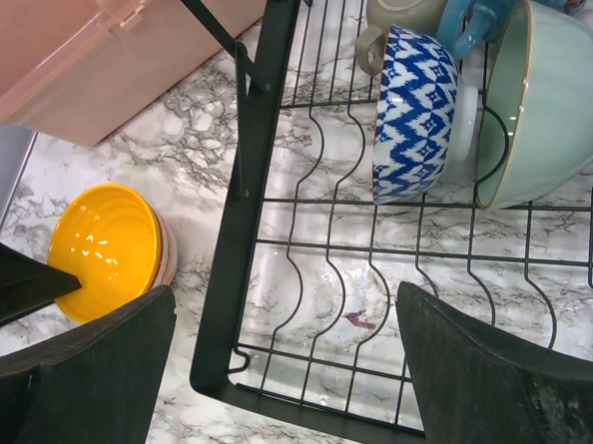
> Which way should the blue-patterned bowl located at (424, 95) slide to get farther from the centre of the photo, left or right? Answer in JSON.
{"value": "right"}
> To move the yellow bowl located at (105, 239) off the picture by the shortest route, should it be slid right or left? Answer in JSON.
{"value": "left"}
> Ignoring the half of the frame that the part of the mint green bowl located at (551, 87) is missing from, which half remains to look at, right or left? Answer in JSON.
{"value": "right"}
